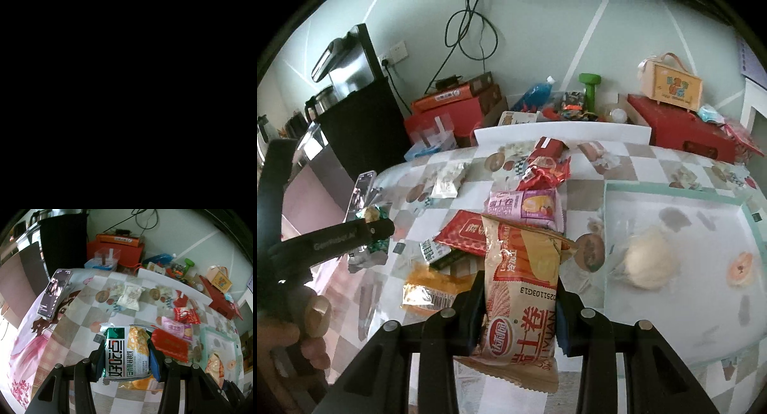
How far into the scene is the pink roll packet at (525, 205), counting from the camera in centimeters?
23.4 centimetres.
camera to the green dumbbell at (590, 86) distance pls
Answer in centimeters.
47.2 centimetres.
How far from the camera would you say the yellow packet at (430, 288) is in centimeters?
16.8 centimetres.
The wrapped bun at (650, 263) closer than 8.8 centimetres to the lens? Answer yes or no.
No.
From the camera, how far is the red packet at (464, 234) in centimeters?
22.0 centimetres.
